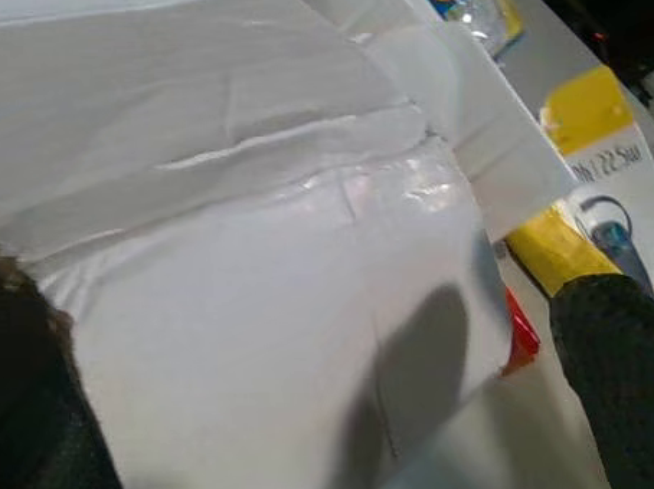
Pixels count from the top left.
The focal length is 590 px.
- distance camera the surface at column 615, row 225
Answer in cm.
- 30.0 centimetres
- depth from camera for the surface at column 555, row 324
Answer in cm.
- 9.4 centimetres
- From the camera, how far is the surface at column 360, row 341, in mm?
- 90 millimetres
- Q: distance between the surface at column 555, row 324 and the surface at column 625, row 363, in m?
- 0.017 metres
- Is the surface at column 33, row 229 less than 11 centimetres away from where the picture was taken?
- yep
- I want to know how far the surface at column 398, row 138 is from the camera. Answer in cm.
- 11.5 centimetres
